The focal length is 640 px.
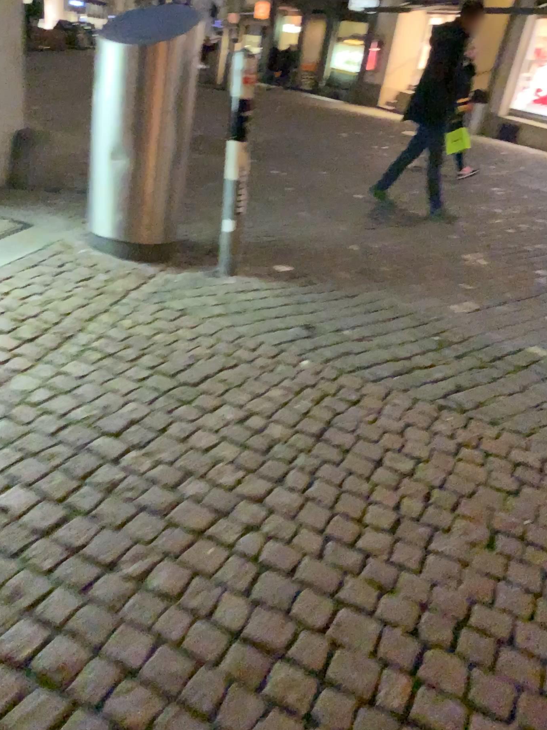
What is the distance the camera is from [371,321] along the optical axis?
3.39m

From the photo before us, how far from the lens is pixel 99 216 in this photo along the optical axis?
11.1 ft

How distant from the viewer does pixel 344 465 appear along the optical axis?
2173 millimetres

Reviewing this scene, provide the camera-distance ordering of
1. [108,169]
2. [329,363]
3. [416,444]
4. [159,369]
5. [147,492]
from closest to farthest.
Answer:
[147,492]
[416,444]
[159,369]
[329,363]
[108,169]

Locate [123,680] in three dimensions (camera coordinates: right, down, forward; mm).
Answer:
(-316, 664, 1346)

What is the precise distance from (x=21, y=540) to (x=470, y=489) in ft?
4.62

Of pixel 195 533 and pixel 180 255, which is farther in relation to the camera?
pixel 180 255

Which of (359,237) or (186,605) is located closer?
(186,605)

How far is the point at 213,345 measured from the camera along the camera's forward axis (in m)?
2.80

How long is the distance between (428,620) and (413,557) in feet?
0.75

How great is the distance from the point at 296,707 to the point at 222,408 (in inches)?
46.3

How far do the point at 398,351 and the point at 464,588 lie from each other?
4.95 ft

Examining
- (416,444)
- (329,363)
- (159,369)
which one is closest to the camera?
(416,444)

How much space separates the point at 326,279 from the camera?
3.91 metres

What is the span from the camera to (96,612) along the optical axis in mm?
1487

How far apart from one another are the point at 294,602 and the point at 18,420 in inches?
43.1

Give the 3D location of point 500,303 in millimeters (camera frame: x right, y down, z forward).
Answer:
(1421, -385, 3980)

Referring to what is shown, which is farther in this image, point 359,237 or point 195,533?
point 359,237

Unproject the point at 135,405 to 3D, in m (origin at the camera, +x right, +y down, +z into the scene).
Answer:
(-0.49, 0.14, 2.28)

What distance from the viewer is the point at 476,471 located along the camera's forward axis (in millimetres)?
2256

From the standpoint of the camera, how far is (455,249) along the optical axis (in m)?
4.96

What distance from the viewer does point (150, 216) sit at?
11.4 feet

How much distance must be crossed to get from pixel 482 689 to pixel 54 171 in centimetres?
423
